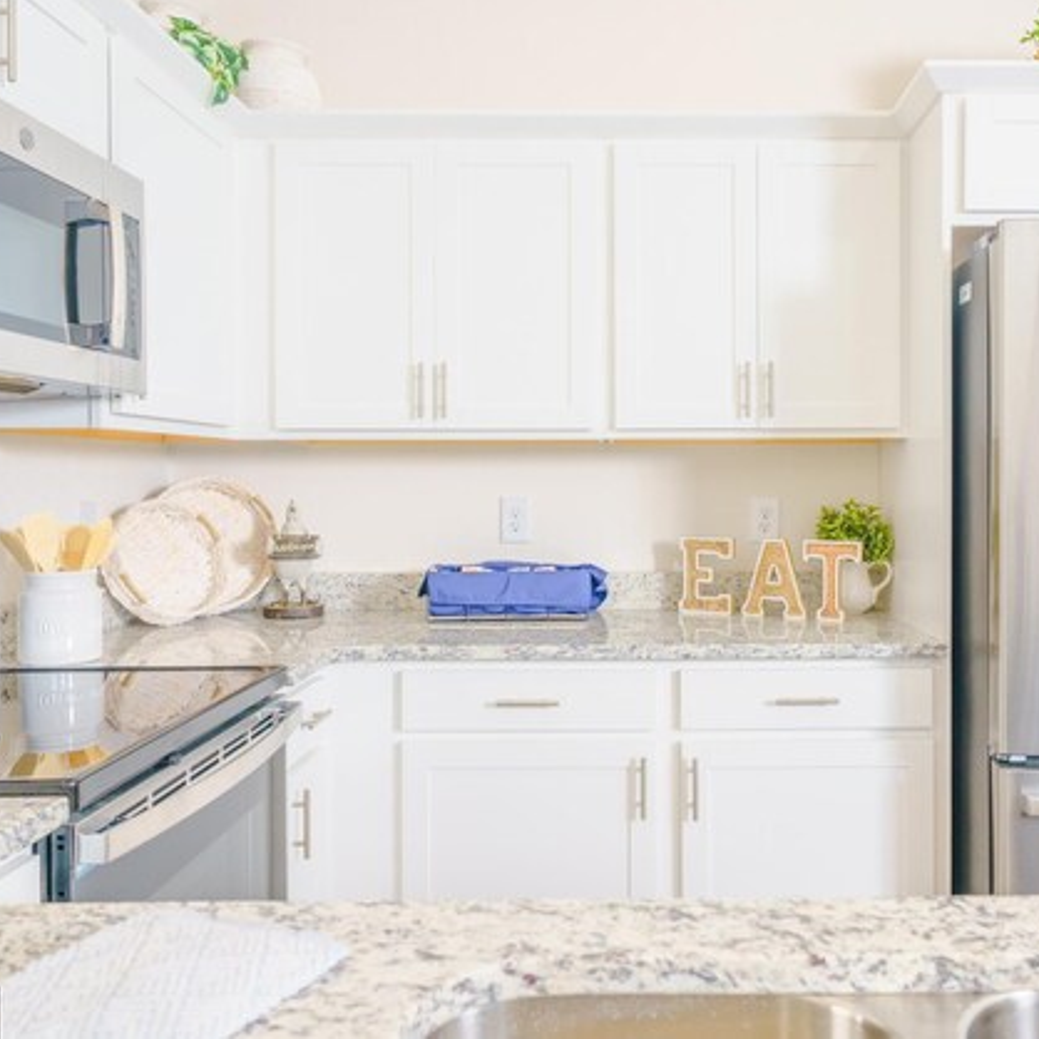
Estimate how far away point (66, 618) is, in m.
1.973
